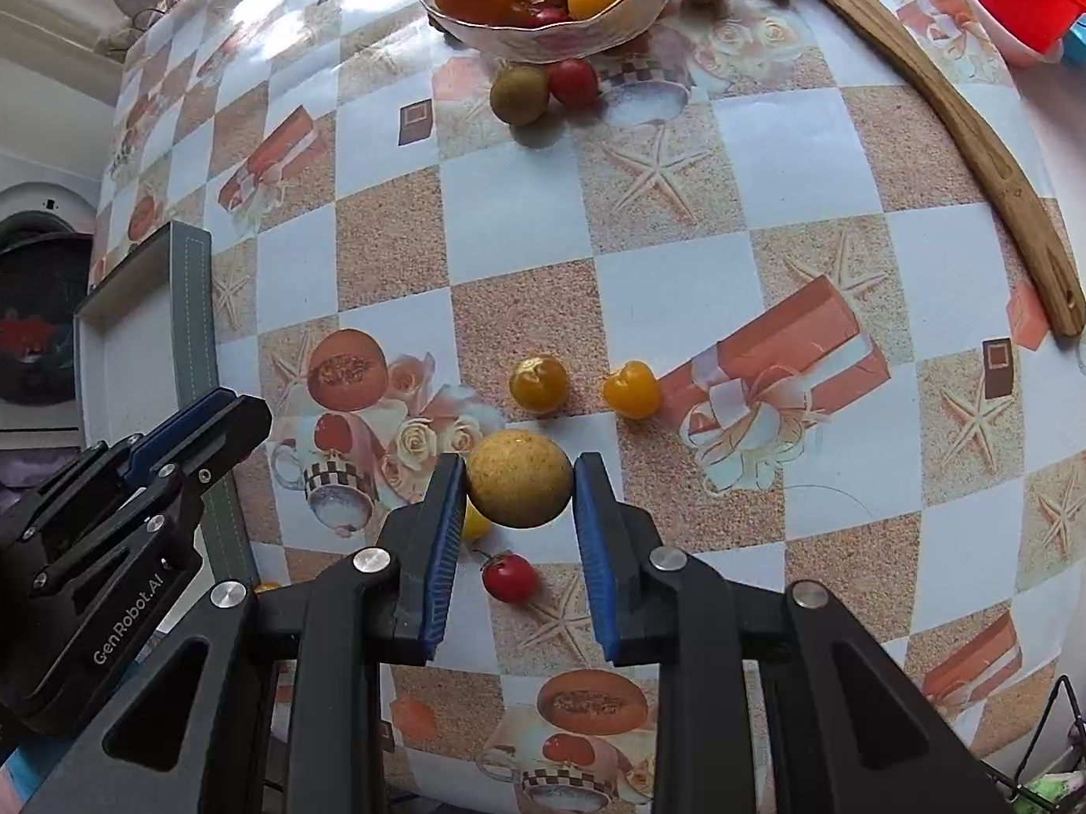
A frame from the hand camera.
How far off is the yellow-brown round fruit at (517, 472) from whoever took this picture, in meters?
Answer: I'd estimate 0.109 m.
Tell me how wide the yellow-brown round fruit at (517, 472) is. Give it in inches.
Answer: Close to 1.0 in.
